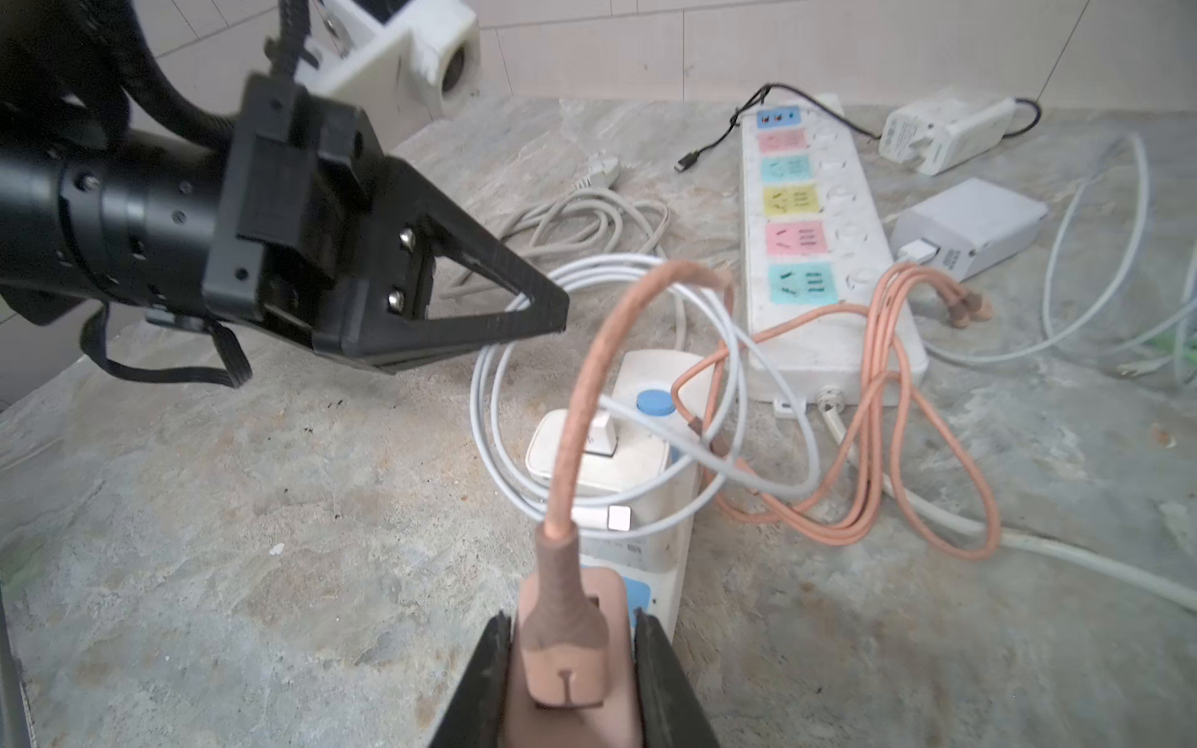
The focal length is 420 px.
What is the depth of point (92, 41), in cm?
10.3
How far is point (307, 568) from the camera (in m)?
0.238
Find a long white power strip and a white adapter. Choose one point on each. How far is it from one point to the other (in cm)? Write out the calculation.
Long white power strip: at (817, 247), depth: about 25.8 cm
White adapter: at (979, 222), depth: about 24.6 cm
Offset across the image: about 8.8 cm
Depth offset = 25.8 - 24.6 = 1.2 cm
Total distance = sqrt(offset across the image^2 + depth offset^2) = sqrt(8.8^2 + 1.2^2) = 8.9 cm
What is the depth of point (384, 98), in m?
0.167
